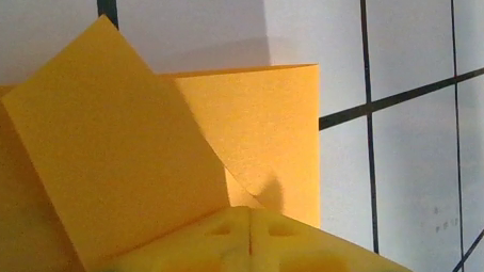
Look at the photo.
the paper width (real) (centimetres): 2.8
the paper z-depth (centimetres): 7.0
